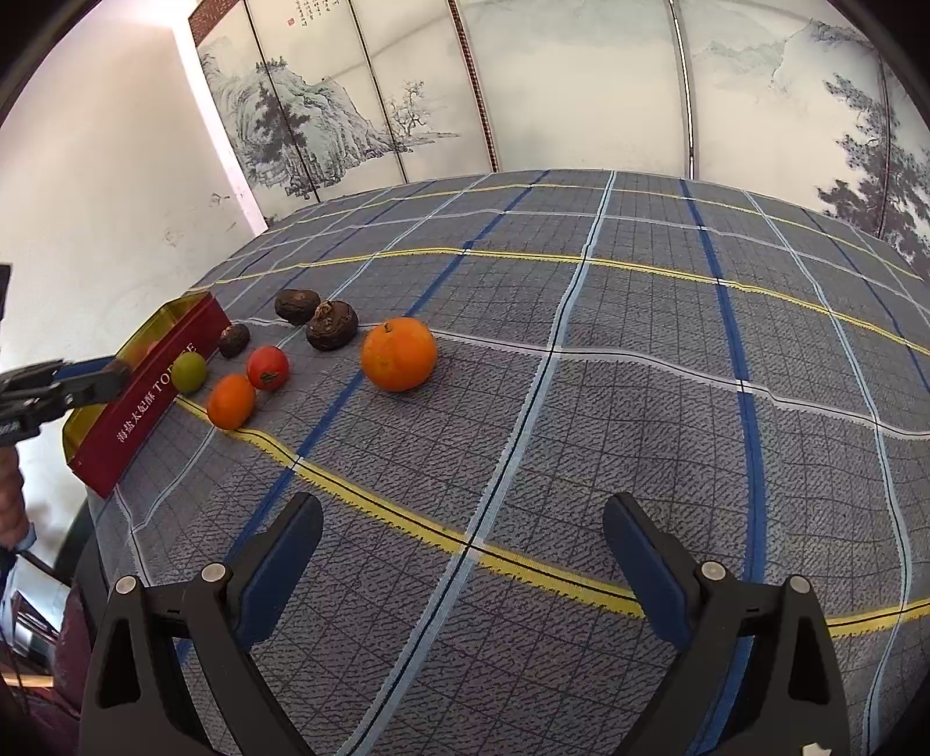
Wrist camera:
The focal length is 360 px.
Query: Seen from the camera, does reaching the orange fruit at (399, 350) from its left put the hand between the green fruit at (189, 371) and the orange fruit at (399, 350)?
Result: yes
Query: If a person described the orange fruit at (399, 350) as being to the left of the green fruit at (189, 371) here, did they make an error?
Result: yes
